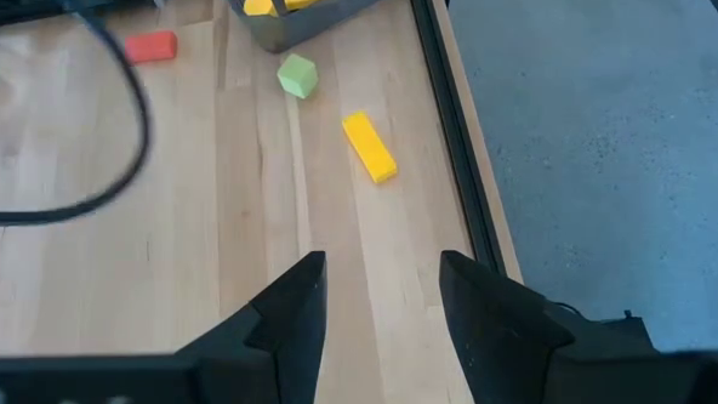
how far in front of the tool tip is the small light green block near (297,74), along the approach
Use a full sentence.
In the gripper's forward direction, the gap from the tips to the small light green block near (297,74) measures 34.1 cm.
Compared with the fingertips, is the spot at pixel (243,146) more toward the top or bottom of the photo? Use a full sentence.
The spot at pixel (243,146) is nearer the top of the photo than the fingertips.
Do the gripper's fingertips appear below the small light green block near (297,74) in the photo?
Yes.
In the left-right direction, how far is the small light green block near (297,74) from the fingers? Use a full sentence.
With respect to the gripper tips, the lateral displacement of the small light green block near (297,74) is 6.0 cm to the left.
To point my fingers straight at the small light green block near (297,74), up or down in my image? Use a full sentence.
Going by the hand-eye camera, the hand must shift toward the small light green block near (297,74) up.
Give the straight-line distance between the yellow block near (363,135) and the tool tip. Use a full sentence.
The gap between the jaw tips and the yellow block near (363,135) is about 30.6 cm.
